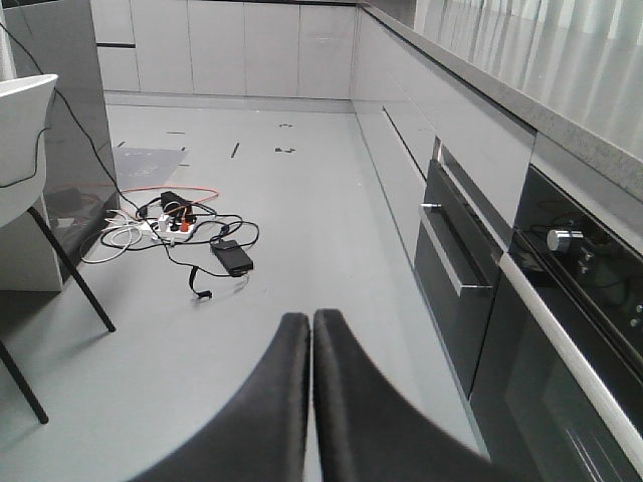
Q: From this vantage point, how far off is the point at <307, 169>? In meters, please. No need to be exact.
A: 2.8
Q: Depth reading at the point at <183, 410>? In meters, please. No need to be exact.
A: 1.3
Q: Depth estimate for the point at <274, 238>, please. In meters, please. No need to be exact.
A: 2.1
